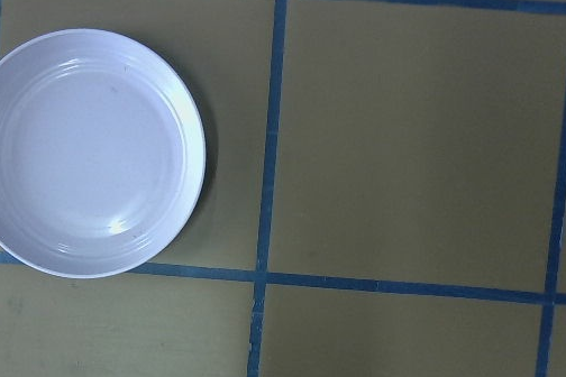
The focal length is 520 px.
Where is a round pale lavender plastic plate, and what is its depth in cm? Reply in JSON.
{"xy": [83, 148], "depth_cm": 43.5}
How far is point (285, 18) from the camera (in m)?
0.427
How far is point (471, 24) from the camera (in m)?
0.422
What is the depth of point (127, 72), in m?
0.427
